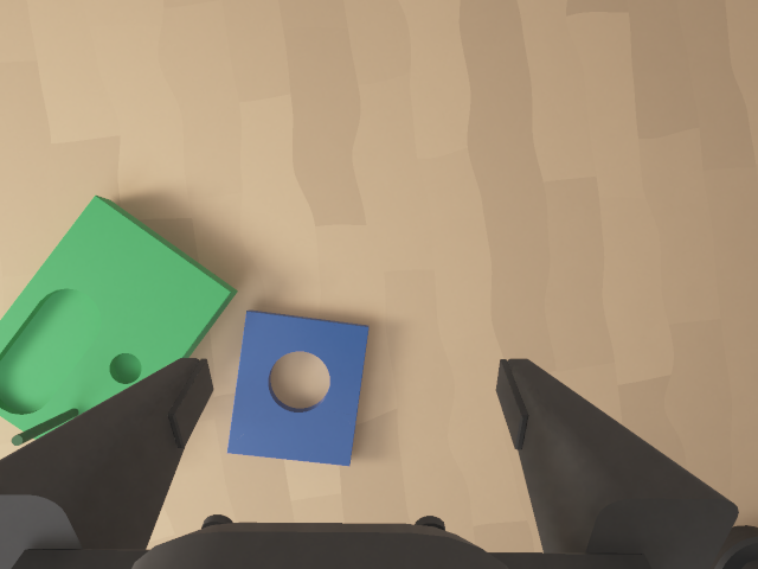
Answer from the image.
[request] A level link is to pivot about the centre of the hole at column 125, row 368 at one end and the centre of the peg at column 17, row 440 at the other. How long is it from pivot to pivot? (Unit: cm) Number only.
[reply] 4.9
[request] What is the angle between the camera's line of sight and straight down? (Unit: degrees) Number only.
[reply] 4
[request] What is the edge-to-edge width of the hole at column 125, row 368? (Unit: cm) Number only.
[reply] 2.3
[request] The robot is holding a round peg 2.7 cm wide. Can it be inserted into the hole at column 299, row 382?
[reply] Yes.
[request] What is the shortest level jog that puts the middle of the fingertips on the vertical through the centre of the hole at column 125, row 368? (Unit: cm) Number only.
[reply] 17.1
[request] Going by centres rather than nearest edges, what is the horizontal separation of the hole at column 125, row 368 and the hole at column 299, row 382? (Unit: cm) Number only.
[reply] 12.8
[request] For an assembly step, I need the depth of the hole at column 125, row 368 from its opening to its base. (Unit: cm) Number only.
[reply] 0.8
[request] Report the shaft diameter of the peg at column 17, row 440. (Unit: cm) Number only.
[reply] 0.7
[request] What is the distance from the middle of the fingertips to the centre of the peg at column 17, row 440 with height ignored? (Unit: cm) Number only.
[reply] 21.6
